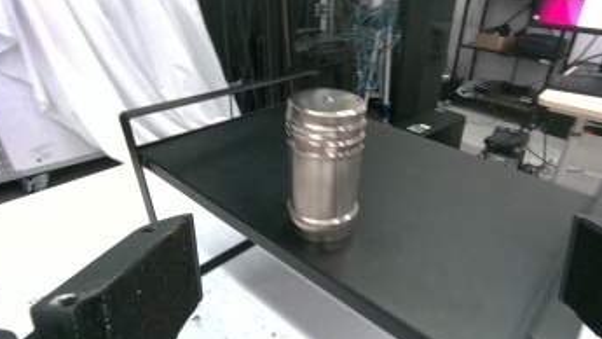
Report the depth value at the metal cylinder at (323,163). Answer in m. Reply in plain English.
In camera coordinates, the metal cylinder at (323,163) has a depth of 0.193 m.
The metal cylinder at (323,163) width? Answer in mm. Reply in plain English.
The metal cylinder at (323,163) has a width of 37 mm.
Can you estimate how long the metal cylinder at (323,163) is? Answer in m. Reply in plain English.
Physically, the metal cylinder at (323,163) is about 0.089 m in length.
